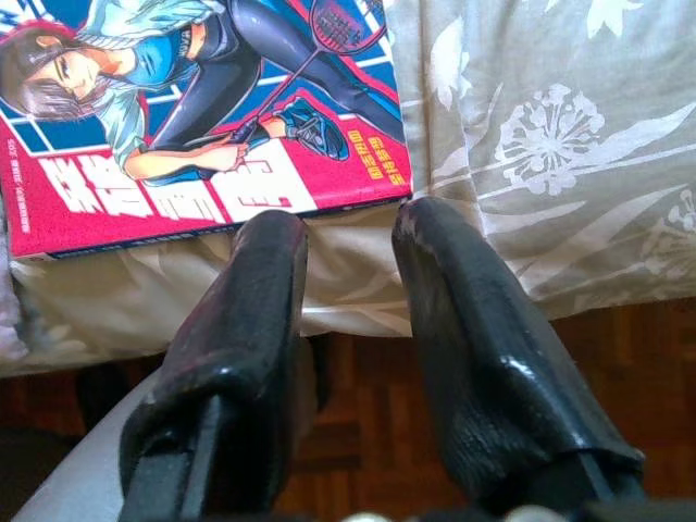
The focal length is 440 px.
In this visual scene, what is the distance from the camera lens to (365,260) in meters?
0.25

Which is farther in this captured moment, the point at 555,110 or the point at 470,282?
the point at 555,110

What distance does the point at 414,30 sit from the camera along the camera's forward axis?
0.23 metres

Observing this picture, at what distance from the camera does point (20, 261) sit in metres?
0.24

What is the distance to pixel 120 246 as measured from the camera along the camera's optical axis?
0.23 meters

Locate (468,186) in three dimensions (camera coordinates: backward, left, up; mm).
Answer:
(-241, -70, 39)

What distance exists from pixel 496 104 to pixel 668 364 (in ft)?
2.80

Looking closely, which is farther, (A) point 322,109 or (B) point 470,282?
(A) point 322,109

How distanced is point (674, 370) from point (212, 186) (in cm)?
96.4

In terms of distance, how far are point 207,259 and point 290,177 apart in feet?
0.21

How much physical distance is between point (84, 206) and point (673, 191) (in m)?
0.32

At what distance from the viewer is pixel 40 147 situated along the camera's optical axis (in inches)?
8.89

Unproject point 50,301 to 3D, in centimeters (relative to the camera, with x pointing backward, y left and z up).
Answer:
(-24.9, 16.7, -2.6)

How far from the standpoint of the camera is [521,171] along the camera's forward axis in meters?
0.24

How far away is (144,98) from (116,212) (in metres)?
0.06

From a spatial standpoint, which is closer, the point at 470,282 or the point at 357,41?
the point at 470,282

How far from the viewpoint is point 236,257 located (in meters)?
0.08

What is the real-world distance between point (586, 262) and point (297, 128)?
0.615ft

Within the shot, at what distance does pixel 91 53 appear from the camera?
227 millimetres

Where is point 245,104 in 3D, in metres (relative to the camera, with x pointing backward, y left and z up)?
(-0.229, 0.051, 0.080)

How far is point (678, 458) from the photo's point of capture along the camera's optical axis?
2.735 feet
